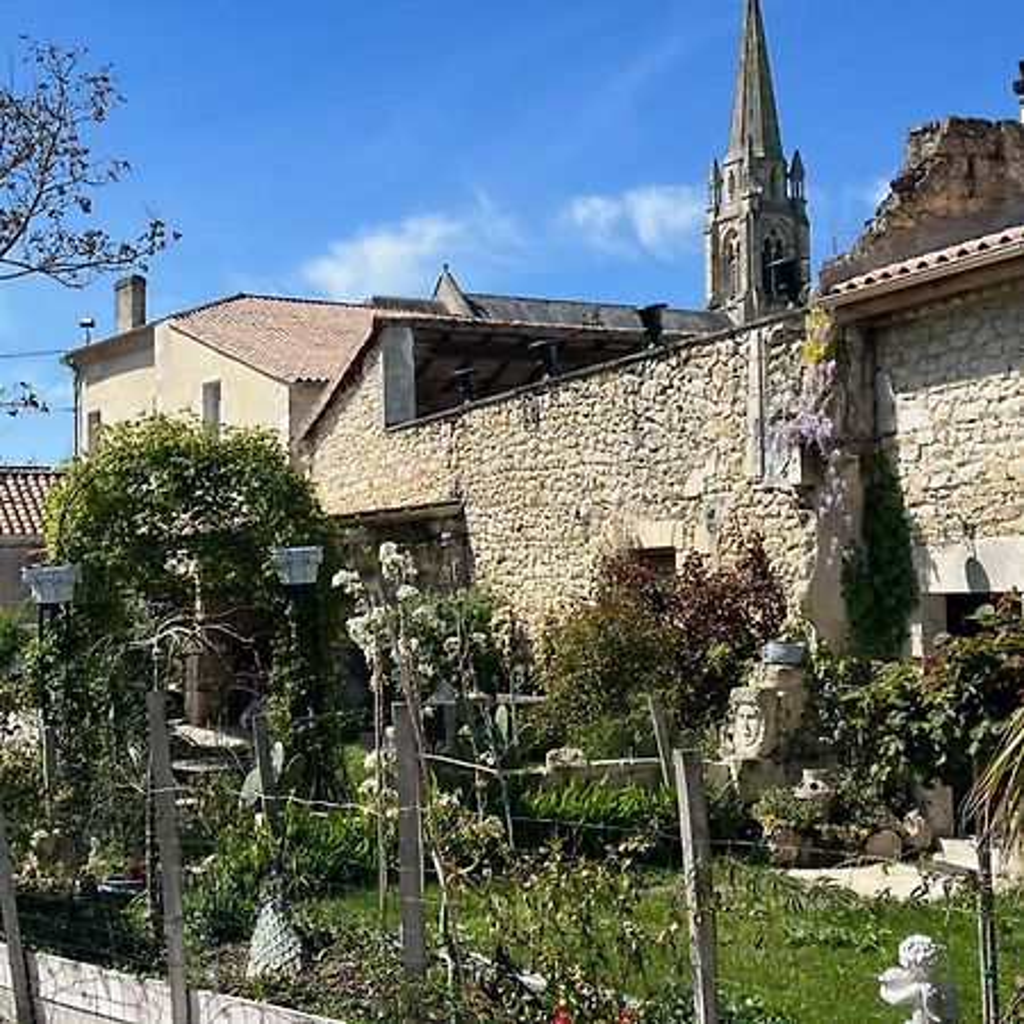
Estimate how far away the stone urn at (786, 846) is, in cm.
954.7
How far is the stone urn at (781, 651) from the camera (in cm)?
1090.6
